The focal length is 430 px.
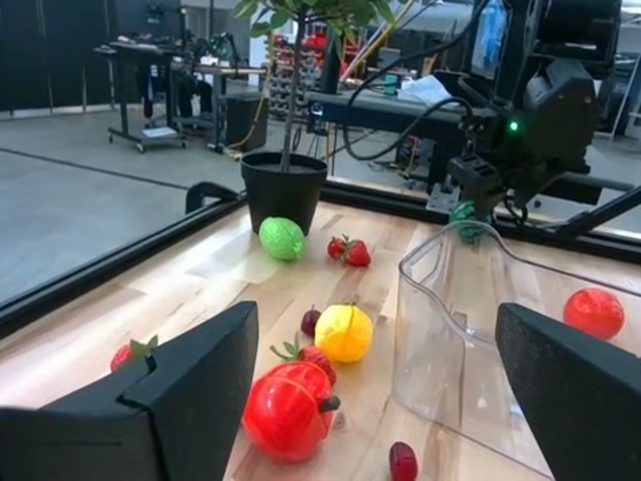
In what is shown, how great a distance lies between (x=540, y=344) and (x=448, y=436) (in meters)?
0.247

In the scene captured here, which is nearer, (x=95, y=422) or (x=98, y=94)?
(x=95, y=422)

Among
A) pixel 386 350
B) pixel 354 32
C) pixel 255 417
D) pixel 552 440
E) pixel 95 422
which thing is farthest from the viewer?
pixel 354 32

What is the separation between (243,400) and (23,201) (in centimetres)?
320.1

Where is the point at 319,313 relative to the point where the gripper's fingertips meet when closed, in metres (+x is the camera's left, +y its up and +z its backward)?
(0.016, -0.049, -0.302)

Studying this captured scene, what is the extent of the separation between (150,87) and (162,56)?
1.603ft

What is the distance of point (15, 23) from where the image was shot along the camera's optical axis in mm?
4248

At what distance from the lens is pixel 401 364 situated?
12.73 inches

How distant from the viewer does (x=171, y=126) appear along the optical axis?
14.481 feet

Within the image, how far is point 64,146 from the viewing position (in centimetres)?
382.4

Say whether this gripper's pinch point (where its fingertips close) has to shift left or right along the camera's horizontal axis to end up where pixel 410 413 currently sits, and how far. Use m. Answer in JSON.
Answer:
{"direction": "right", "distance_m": 0.052}

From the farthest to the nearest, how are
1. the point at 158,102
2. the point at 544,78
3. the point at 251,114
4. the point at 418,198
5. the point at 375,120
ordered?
1. the point at 158,102
2. the point at 251,114
3. the point at 375,120
4. the point at 418,198
5. the point at 544,78

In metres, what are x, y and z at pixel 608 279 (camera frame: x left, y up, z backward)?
(-0.402, -0.055, -0.582)

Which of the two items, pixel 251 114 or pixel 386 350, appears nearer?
pixel 386 350

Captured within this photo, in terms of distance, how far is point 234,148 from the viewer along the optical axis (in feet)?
13.983

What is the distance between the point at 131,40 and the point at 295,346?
4753 millimetres

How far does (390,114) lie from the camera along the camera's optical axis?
40.79 inches

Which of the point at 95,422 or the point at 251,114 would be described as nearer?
the point at 95,422

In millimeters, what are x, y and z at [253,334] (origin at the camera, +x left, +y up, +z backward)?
(15, -22, -100)

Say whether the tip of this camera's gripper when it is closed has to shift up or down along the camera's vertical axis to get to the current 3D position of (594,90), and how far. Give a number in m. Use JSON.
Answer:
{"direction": "up", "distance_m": 0.164}

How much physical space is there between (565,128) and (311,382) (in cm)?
36.4

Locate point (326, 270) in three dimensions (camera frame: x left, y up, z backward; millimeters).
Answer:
(-8, -37, -528)

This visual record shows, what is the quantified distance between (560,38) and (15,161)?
12.924 feet

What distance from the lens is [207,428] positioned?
77 millimetres

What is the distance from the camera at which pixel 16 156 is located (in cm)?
347.7

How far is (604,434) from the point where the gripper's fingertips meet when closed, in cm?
5.3

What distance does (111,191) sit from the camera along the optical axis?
2979 mm
